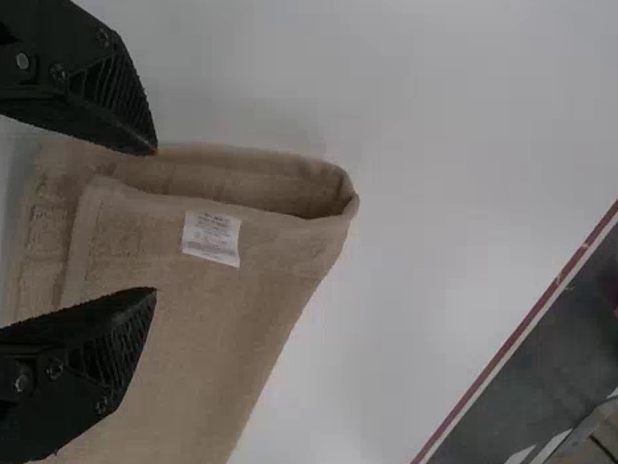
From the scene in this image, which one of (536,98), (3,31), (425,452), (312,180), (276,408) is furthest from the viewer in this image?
(425,452)

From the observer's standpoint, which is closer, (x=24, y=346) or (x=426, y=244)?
(x=24, y=346)

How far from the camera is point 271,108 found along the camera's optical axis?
26.5 cm

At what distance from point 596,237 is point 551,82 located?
2.86 metres

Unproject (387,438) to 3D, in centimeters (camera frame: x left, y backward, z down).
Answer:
(-9.6, -63.0, 25.0)

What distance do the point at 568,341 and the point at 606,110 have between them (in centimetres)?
382.8

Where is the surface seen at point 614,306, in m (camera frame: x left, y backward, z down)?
(-2.338, -3.845, 0.574)

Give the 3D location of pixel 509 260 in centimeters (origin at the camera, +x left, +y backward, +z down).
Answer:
(-19.9, -50.5, 2.8)

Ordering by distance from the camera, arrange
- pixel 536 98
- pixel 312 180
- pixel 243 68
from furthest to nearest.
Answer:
pixel 536 98
pixel 312 180
pixel 243 68

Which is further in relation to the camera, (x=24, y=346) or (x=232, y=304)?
(x=232, y=304)

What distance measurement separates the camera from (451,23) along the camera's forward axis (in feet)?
0.94

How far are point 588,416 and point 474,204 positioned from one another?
6.85 m

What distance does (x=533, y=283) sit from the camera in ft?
1.87

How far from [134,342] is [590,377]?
558.2cm

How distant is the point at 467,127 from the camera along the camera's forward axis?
0.35 meters

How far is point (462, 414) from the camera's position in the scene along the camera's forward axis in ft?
11.39

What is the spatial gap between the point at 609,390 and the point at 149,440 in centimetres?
666.7

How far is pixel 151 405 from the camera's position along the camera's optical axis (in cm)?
36.0

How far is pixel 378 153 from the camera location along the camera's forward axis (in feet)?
1.06

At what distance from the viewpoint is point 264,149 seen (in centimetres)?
27.8

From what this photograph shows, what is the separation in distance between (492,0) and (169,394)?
1.061ft

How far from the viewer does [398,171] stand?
344 millimetres
